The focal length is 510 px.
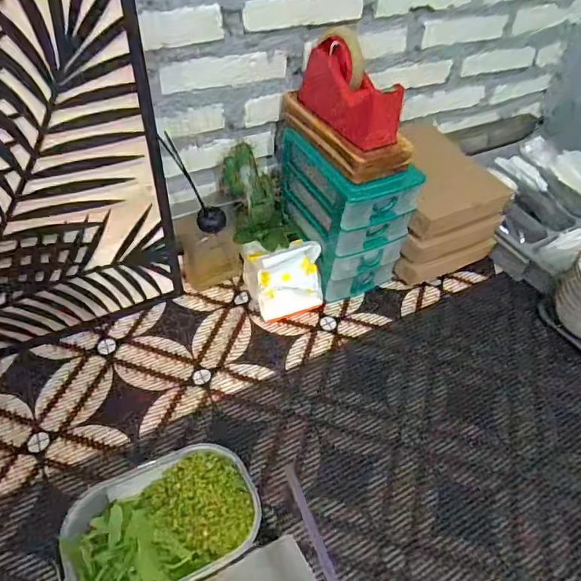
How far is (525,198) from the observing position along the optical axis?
100.7 cm

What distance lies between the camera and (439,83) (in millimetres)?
963

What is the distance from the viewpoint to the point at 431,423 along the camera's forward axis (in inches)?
26.89

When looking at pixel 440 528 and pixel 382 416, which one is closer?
pixel 440 528

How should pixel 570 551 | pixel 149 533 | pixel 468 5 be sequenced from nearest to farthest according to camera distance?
pixel 149 533 → pixel 570 551 → pixel 468 5

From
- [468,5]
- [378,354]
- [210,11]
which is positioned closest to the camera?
[210,11]

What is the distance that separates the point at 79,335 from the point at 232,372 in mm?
238

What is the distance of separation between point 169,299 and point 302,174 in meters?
0.286

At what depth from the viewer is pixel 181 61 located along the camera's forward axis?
0.671 m

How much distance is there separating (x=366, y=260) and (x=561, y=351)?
0.334m

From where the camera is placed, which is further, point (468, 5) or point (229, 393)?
point (468, 5)

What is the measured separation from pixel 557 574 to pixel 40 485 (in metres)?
0.588

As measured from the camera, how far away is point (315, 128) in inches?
28.50

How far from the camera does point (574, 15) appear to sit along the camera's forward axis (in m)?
1.018

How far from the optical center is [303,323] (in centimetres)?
79.1

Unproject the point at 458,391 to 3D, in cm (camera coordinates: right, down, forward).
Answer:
(23.7, 14.3, 71.5)

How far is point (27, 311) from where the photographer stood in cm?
69.4

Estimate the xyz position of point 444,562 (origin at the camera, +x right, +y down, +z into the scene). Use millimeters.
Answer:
(170, 300, 559)

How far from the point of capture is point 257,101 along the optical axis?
2.516 feet

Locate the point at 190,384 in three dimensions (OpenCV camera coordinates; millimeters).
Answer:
(-138, 129, 695)

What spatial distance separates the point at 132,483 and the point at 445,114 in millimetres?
882

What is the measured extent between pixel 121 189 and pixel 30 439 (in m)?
0.335

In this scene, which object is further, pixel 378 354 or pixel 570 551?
pixel 378 354
